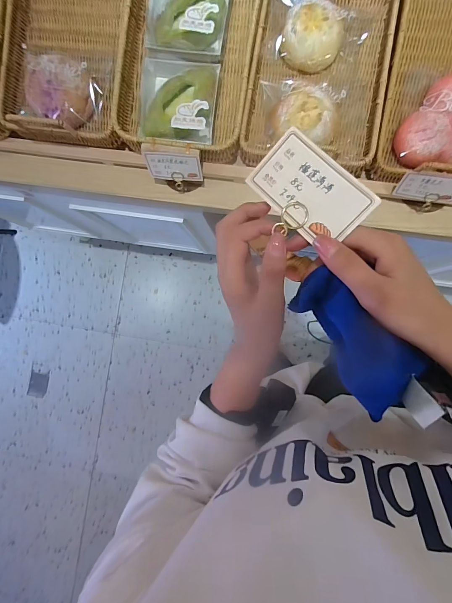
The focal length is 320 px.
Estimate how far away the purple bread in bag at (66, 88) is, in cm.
52.1
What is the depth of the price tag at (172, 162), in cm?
50.4
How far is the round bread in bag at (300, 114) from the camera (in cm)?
47.8
